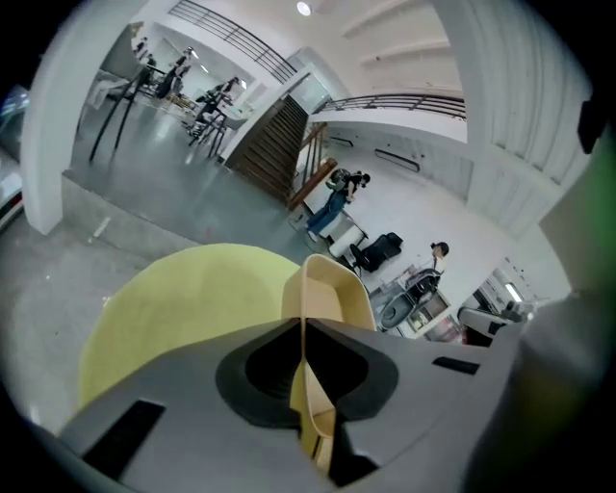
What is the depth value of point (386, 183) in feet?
Approximately 9.5 ft
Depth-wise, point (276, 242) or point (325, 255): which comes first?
Point (276, 242)
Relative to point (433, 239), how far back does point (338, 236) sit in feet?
Approximately 4.3 ft
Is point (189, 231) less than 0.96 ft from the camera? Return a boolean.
False
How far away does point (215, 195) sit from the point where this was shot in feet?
Approximately 3.9 ft
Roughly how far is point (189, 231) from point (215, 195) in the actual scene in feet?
Approximately 2.0 ft
